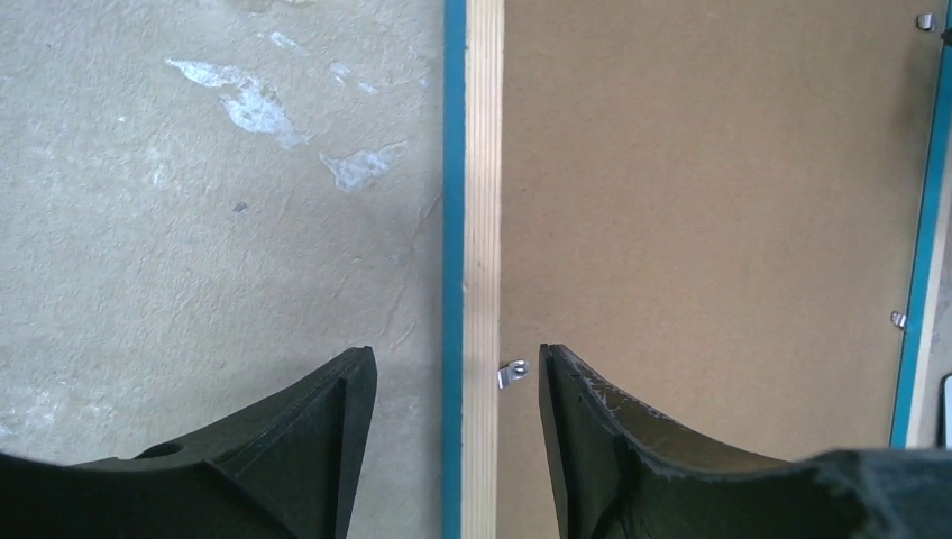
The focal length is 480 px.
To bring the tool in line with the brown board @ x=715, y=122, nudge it right.
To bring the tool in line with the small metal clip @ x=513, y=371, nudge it right.
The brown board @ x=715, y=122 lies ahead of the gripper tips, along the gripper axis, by 12.6 centimetres.
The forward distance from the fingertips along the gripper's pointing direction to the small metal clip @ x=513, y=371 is 2.4 centimetres.
